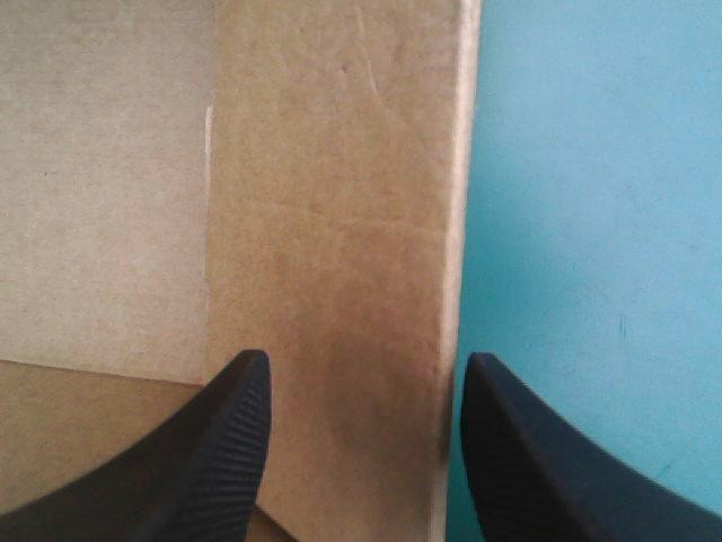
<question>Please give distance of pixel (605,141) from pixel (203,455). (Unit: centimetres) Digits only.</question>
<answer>18.2</answer>
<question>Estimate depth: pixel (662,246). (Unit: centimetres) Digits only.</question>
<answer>20.5</answer>
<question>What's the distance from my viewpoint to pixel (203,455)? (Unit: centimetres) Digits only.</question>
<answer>7.9</answer>
